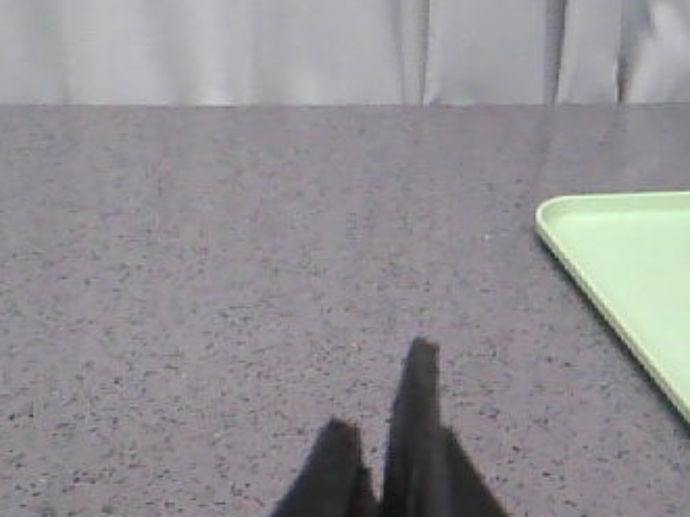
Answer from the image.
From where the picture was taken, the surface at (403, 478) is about 0.11 m away.
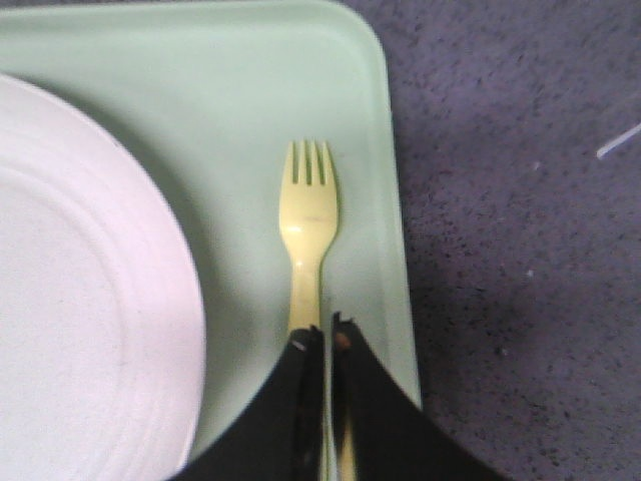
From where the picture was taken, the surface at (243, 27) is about 0.23 m away.
